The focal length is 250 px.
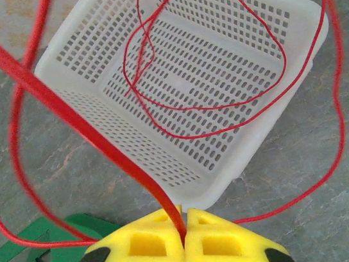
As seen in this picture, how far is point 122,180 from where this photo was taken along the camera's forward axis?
415 mm

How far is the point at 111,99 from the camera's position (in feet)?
1.50

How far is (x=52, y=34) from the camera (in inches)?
21.59

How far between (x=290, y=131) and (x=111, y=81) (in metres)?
0.32

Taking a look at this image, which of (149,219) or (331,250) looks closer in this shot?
(149,219)

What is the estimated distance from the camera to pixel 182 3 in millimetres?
399

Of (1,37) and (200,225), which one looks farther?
(1,37)

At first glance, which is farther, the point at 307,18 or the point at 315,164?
the point at 315,164

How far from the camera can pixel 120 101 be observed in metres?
0.45

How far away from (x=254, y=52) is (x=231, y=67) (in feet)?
0.13

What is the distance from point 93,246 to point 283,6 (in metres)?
0.31

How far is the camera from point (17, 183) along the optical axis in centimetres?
50.3

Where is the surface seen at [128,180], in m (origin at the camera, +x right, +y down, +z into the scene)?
(-0.073, 0.080, 0.410)

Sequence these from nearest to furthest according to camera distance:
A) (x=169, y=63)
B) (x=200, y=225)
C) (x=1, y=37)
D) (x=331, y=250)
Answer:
(x=200, y=225)
(x=331, y=250)
(x=169, y=63)
(x=1, y=37)

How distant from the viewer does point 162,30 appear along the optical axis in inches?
17.82

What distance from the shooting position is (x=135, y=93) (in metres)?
0.44

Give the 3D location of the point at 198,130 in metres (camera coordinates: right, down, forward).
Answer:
(0.037, -0.002, 0.381)

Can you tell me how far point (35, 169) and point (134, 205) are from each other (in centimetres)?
23.2

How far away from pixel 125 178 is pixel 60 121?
19.3 centimetres

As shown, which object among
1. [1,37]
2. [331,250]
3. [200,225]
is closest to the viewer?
[200,225]

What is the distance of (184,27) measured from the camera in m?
0.43

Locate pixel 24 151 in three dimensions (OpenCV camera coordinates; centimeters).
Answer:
(-30.2, 4.0, 51.7)

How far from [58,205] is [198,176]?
0.27 m
